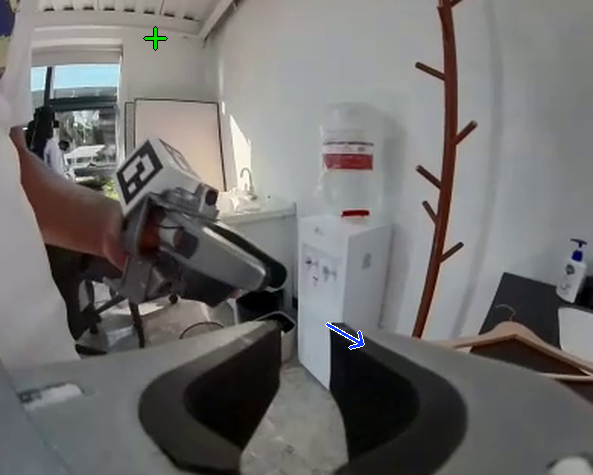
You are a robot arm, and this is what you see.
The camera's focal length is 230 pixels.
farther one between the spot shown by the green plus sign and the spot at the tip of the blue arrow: The spot shown by the green plus sign
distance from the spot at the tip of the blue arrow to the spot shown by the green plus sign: 3.643 meters
